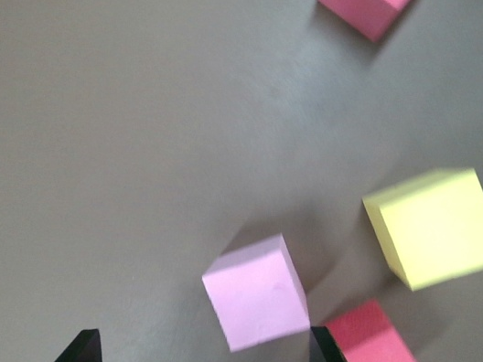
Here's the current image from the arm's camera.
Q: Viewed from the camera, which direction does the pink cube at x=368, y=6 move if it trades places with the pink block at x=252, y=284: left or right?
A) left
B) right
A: A)
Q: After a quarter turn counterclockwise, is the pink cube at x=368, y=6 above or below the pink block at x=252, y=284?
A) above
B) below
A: A)
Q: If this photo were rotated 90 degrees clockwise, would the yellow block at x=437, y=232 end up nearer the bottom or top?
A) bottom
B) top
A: A)
